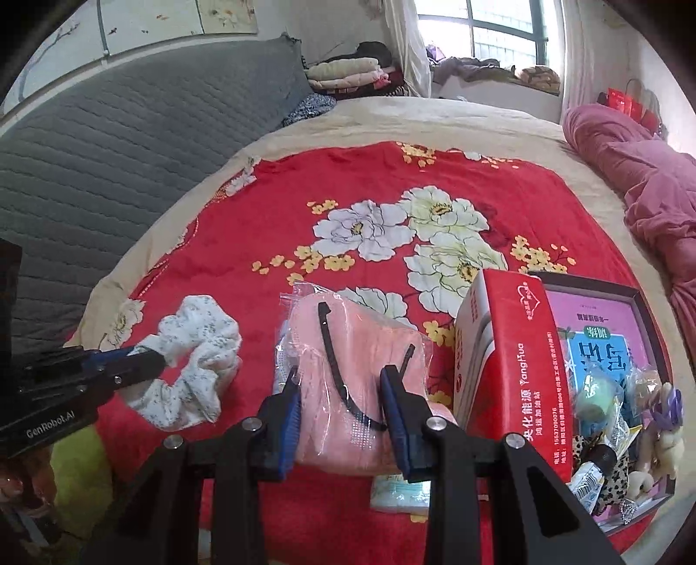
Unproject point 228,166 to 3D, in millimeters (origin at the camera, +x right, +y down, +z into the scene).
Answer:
(-391, -460, 747)

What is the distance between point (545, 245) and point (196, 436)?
53.5 cm

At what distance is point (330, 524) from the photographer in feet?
0.516

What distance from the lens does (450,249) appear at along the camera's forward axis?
0.347 metres

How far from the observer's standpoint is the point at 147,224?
58.2cm

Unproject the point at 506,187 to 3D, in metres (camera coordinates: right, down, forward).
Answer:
(0.329, -0.238, 0.436)

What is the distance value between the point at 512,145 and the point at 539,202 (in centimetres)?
43.7

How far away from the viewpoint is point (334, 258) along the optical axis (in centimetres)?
36.6

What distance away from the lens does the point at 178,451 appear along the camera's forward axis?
60 mm

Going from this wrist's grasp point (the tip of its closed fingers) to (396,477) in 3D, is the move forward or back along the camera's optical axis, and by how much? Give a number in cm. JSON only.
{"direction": "forward", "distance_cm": 3.4}

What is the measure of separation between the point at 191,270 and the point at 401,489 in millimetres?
437

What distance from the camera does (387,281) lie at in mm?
319

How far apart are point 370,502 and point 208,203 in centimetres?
68.0

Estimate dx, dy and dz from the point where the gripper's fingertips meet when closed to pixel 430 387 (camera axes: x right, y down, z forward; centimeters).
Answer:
(7.8, 4.2, 10.2)

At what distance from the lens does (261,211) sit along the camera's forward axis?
49.0 centimetres

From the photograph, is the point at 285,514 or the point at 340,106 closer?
the point at 285,514

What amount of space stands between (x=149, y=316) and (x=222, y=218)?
263mm

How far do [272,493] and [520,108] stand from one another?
3243 millimetres

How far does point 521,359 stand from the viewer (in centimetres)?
15.1

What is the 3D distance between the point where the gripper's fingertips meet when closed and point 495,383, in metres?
0.099

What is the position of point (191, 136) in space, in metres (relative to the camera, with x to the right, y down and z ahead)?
(-0.529, -0.575, 0.668)

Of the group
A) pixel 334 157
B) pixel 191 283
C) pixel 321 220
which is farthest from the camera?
pixel 334 157

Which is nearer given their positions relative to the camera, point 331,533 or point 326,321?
point 326,321

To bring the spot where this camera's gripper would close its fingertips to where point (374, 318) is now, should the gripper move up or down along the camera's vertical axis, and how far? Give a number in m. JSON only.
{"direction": "up", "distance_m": 0.029}

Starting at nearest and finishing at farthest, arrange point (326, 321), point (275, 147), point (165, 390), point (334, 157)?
point (326, 321)
point (165, 390)
point (334, 157)
point (275, 147)

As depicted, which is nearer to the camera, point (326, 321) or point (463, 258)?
point (326, 321)

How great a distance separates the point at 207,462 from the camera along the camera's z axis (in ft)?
0.202
